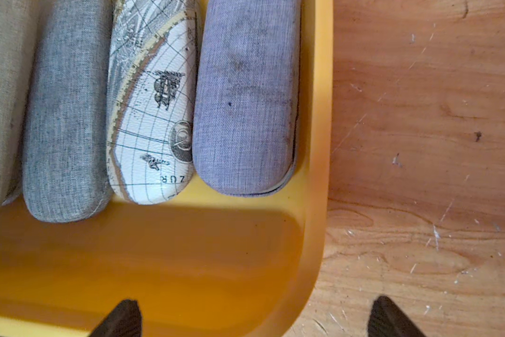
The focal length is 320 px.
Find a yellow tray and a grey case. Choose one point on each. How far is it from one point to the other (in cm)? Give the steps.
Yellow tray: at (216, 260), depth ~ 20.0 cm
Grey case: at (245, 114), depth ~ 17.7 cm
Gap in the image plane ~ 8.6 cm
Depth gap = 20.0 - 17.7 = 2.3 cm
Straight-line distance = sqrt(gap in the image plane**2 + depth gap**2) = sqrt(8.6**2 + 2.3**2) = 8.9 cm
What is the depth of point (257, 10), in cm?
19.0
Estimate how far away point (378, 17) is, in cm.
21.3
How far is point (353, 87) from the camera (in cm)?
20.6
